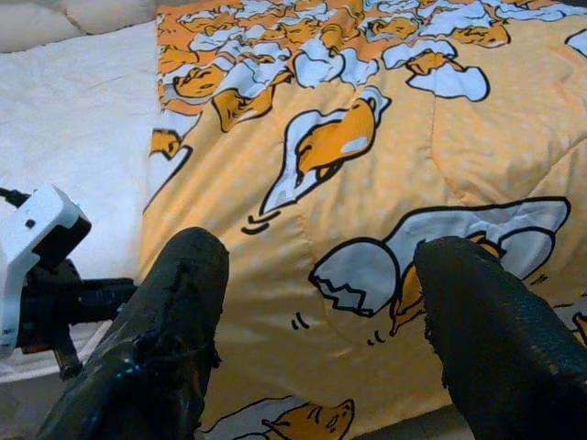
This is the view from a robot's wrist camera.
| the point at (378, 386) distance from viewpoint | 21.4 inches |
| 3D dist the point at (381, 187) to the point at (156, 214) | 9.7 inches |
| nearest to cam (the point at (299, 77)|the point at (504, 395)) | the point at (504, 395) |
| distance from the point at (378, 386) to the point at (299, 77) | 19.6 inches |
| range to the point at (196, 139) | 18.8 inches |
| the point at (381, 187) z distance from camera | 15.9 inches |
